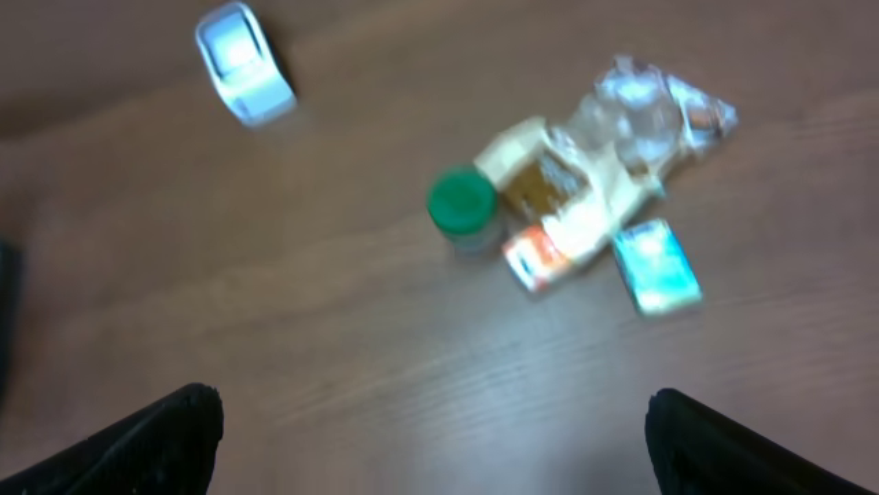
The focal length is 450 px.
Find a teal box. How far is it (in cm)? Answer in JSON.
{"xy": [658, 267], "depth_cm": 39.7}
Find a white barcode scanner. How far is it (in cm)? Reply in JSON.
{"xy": [243, 62], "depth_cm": 59.5}
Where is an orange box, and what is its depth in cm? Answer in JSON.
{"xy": [548, 257], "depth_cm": 42.4}
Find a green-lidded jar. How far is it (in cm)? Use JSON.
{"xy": [460, 208], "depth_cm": 41.0}
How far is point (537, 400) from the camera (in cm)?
41.5
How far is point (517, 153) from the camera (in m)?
0.456
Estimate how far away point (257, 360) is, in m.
0.514
